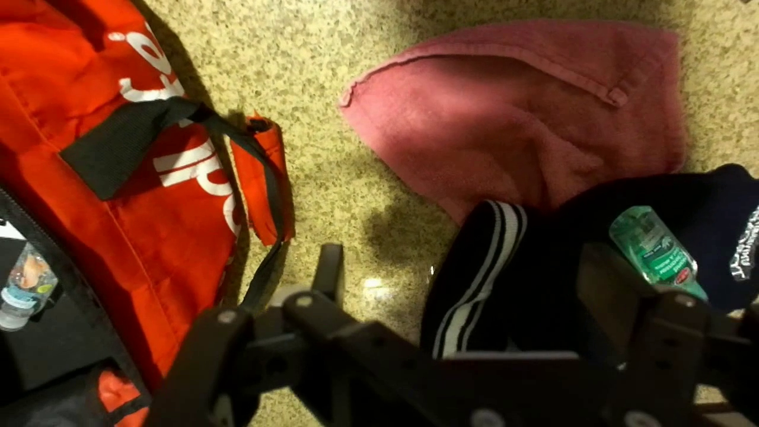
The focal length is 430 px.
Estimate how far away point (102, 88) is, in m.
0.26
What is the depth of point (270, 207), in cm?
36.7
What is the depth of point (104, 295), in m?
0.28
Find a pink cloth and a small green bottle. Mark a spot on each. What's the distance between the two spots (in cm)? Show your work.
Pink cloth: at (520, 111), depth ≈ 33.9 cm
Small green bottle: at (657, 255), depth ≈ 35.0 cm
Offset across the image ≈ 16.1 cm
Depth offset = 35.0 − 33.9 = 1.1 cm
Distance = √(offset across the image² + depth offset²) = √(16.1² + 1.1²) = 16.1 cm
